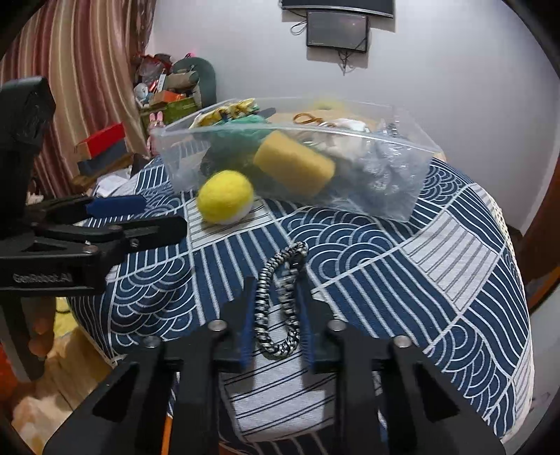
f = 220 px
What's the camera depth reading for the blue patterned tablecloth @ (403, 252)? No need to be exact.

From the lens, the blue patterned tablecloth @ (403, 252) is about 14 cm away.

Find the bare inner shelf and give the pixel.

I can't see the bare inner shelf here.

